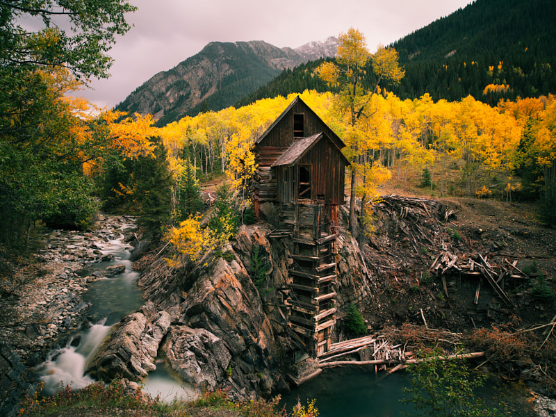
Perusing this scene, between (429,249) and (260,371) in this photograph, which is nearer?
(260,371)

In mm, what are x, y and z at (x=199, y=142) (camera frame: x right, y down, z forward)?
(-15419, -12875, 52530)

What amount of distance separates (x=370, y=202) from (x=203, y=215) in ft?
49.1

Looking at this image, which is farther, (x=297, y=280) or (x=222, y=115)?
(x=222, y=115)

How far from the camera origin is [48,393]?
1098 centimetres

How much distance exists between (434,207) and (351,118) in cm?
1347

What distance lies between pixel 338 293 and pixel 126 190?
34648 millimetres

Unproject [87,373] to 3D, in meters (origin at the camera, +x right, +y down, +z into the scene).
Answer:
(-8.44, 7.33, 11.96)

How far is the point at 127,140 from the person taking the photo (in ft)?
55.6

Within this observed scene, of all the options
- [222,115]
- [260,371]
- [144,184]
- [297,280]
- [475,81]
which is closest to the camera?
[260,371]

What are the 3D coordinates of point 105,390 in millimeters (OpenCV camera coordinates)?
(-6251, 6631, 9788)

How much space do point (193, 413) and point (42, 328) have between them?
11.1m

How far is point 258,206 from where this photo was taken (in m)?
20.3

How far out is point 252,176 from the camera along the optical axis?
69.3ft

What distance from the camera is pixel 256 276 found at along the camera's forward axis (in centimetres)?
1684

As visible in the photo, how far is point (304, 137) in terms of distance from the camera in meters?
19.4

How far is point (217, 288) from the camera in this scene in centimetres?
1449

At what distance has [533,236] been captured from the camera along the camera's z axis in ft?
78.8

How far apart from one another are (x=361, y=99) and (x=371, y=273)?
14278 mm

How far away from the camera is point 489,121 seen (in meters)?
36.7

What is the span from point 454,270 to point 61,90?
100.0ft

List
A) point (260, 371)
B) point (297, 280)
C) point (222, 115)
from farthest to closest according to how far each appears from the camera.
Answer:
point (222, 115) > point (297, 280) > point (260, 371)

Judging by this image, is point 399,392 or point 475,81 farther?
point 475,81
